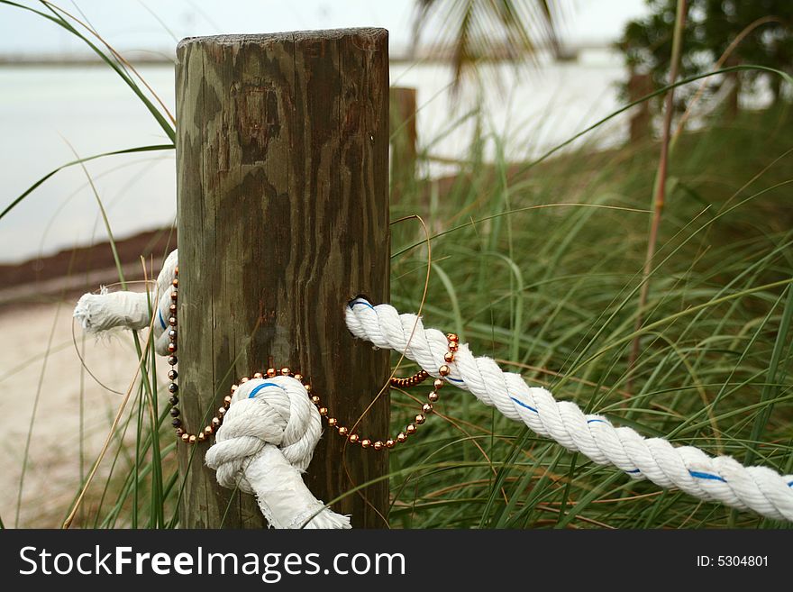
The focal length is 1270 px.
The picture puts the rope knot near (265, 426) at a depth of 87 cm.
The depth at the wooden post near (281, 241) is 88 cm.
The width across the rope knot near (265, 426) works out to 8 cm.
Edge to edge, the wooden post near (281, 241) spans 15 cm.
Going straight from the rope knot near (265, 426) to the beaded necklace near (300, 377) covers 5 cm.
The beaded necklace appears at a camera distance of 91 cm.
